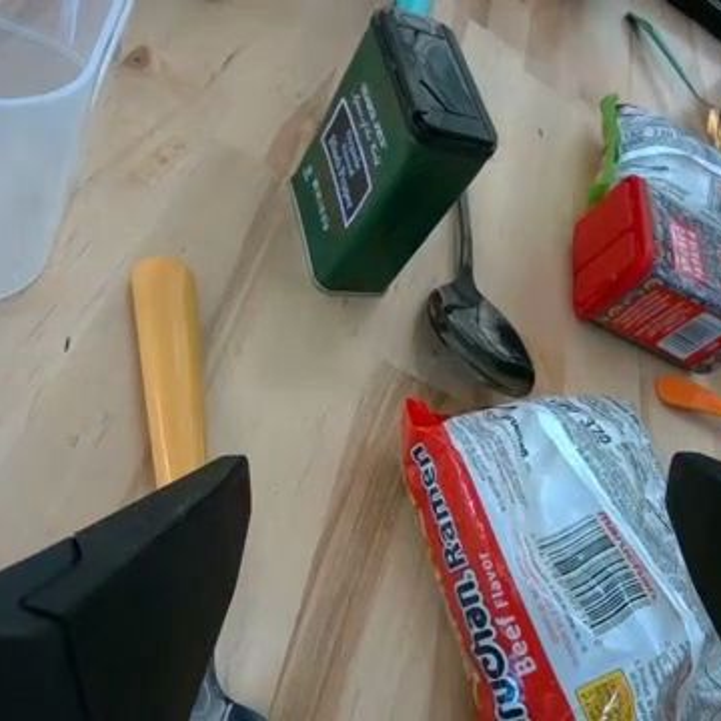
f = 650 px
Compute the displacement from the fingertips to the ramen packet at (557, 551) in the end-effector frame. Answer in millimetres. right: 35, down: 59 and forward: 62
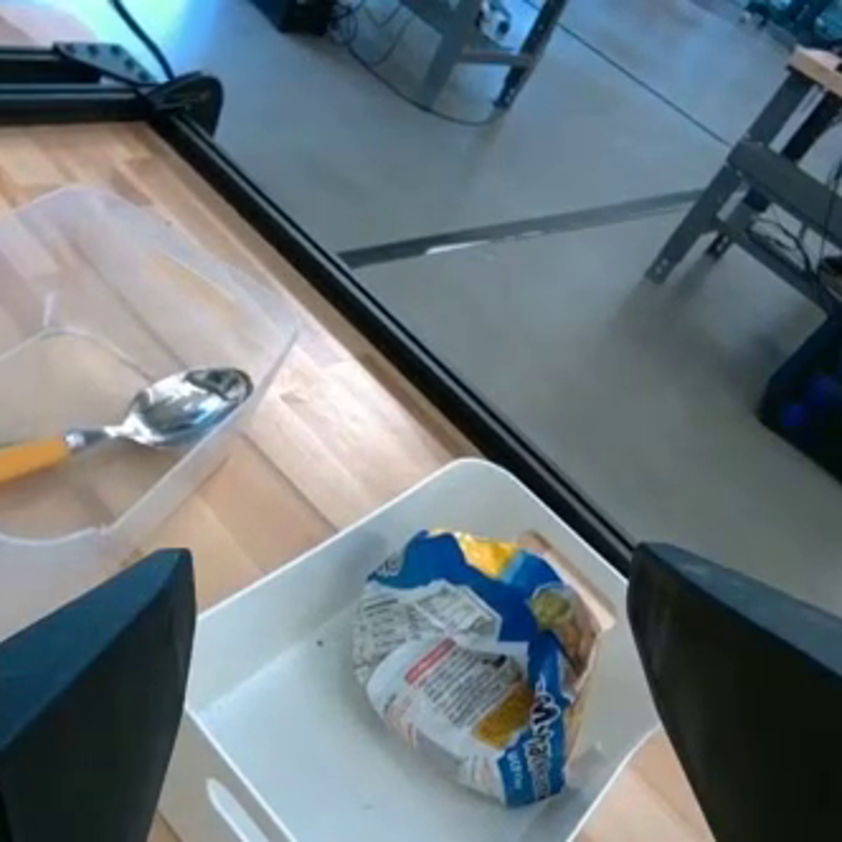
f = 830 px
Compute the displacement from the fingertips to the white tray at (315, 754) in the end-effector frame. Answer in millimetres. left: 27, down: 180 and forward: 178
